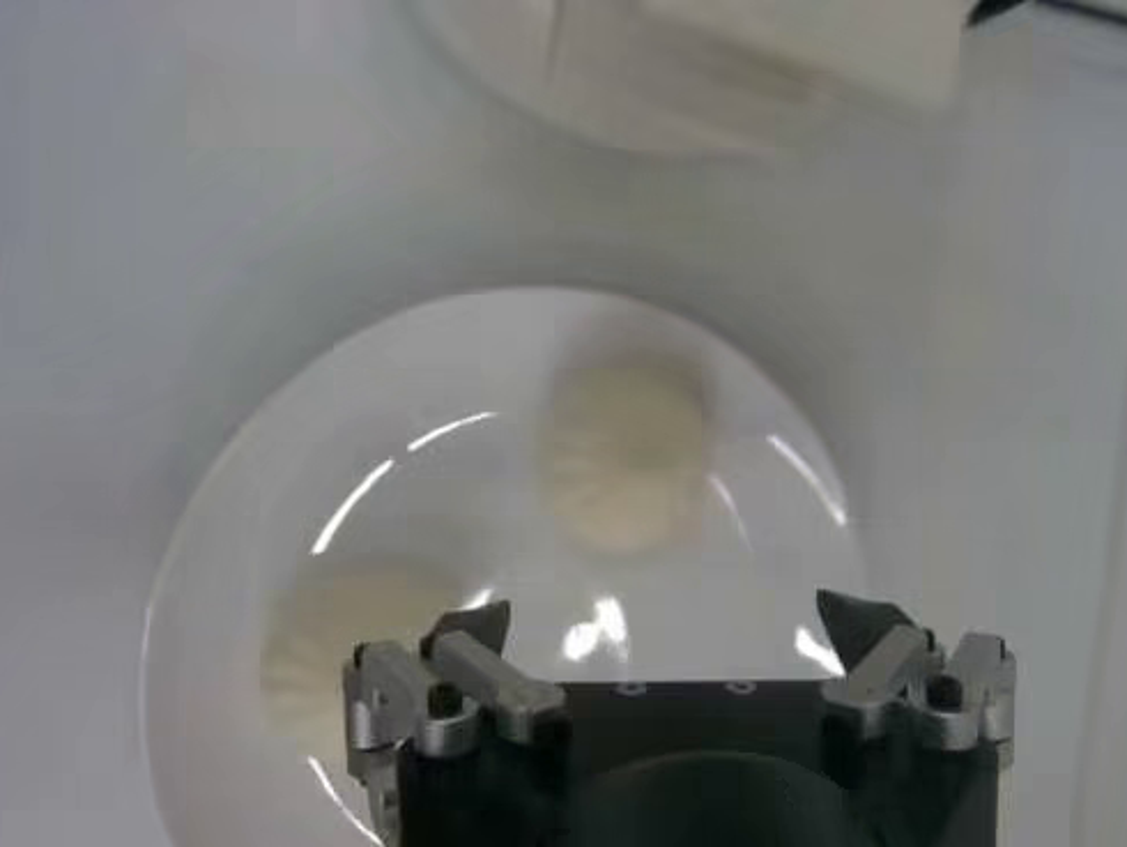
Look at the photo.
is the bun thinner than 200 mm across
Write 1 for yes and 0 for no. 1
